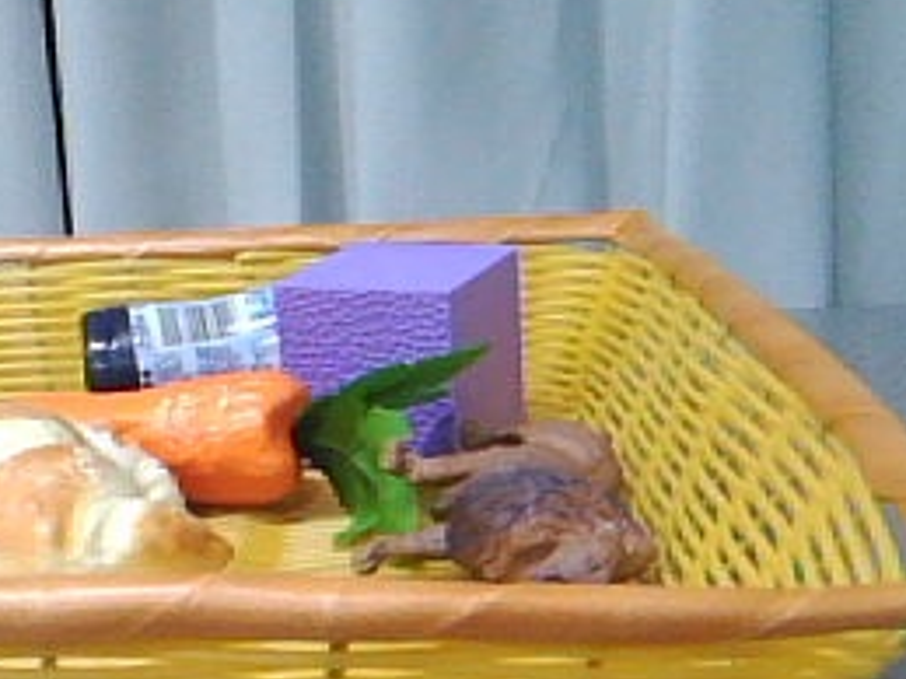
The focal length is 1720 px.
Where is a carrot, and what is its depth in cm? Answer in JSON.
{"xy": [222, 428], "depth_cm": 50.6}
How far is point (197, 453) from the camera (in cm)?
50.8
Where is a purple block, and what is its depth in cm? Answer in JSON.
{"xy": [369, 306], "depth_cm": 51.9}
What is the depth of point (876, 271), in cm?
77.5
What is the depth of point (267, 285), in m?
0.578
